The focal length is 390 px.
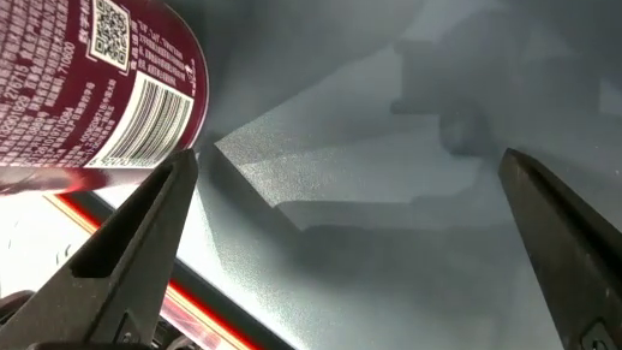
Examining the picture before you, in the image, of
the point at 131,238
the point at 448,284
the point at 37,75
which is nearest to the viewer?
the point at 37,75

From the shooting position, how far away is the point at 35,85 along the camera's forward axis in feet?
0.231

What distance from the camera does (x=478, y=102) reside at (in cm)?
13.3

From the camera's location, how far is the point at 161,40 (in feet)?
0.340

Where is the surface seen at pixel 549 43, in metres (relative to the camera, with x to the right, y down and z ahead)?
(0.080, -0.044, 0.133)

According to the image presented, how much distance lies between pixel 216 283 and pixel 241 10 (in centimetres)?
9.5

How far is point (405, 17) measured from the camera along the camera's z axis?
13.4 centimetres

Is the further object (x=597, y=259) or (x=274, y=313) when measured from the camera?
(x=274, y=313)

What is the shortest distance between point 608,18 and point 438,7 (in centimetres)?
5.7

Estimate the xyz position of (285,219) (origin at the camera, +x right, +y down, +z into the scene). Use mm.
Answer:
(-9, 15, 135)

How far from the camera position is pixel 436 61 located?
0.133 meters

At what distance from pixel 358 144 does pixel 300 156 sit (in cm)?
2.0

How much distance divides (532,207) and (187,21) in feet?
0.402

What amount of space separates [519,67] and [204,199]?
0.117 meters

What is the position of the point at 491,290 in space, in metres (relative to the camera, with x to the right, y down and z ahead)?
(0.061, 0.039, 0.132)

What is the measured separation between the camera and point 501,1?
133 millimetres

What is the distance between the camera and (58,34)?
71 mm

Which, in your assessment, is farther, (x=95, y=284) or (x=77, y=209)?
(x=77, y=209)

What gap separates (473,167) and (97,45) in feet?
0.372

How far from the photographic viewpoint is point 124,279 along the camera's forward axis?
82mm

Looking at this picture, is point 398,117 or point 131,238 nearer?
point 131,238

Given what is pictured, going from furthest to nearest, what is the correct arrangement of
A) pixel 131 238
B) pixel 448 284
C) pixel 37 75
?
1. pixel 448 284
2. pixel 131 238
3. pixel 37 75

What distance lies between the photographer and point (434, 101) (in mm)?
133
